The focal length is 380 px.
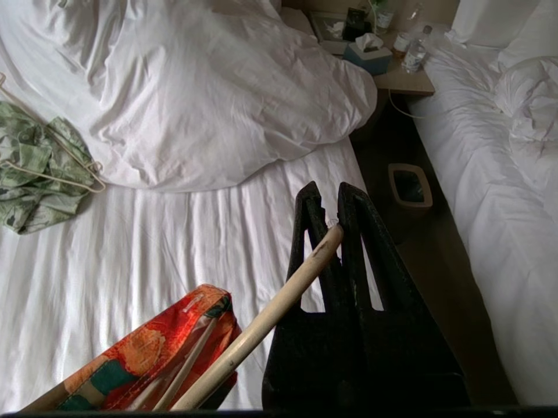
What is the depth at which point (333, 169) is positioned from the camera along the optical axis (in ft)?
3.43

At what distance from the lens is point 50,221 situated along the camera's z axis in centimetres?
83.5

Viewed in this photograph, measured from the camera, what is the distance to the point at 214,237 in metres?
0.87

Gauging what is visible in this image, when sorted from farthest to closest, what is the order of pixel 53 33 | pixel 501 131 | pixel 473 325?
pixel 473 325
pixel 501 131
pixel 53 33

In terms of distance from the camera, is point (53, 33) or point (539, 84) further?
point (539, 84)

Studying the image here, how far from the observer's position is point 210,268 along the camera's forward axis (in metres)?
0.83

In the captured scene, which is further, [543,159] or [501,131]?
[501,131]

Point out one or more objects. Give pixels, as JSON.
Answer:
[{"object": "hanger", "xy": [257, 327]}]

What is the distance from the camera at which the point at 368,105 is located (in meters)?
1.09

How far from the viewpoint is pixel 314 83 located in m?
0.95

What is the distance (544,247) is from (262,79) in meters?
0.91

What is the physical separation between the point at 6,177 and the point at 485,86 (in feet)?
5.11

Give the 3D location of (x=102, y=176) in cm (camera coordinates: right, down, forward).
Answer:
(-39.5, -7.4, 87.6)

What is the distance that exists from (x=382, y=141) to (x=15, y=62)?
1438 millimetres

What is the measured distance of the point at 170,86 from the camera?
0.80 meters

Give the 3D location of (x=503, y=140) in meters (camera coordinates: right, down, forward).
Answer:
(0.767, -0.234, 1.242)

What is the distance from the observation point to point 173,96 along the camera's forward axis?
80.7 cm

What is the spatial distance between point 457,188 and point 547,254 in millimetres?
388
